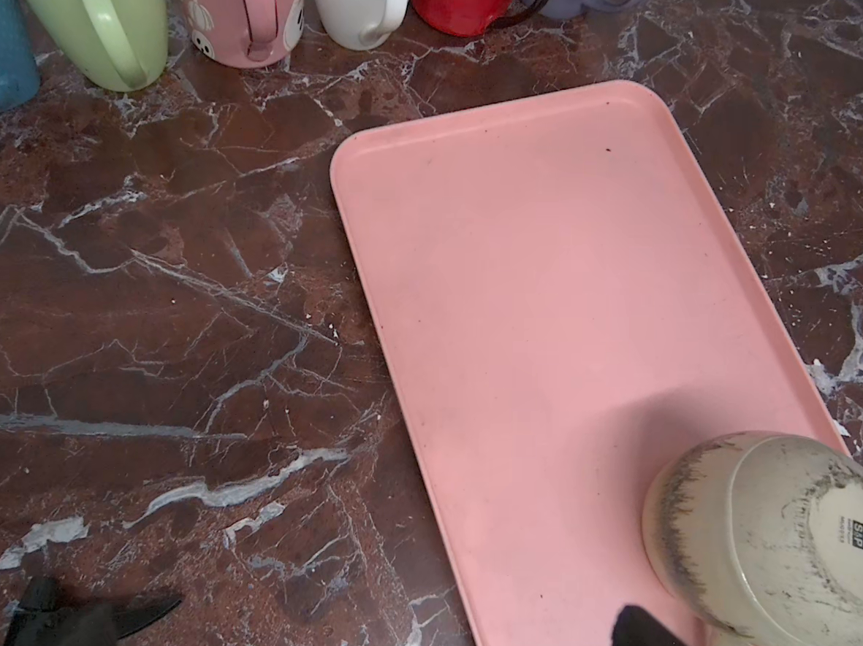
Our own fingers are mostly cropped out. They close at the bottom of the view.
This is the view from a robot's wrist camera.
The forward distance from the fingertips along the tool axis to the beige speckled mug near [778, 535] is 99 mm.
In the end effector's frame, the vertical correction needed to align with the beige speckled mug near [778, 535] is 76 mm down.
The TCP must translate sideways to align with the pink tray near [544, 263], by 125 mm to the right.
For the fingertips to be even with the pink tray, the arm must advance 269 mm.
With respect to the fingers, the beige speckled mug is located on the right.
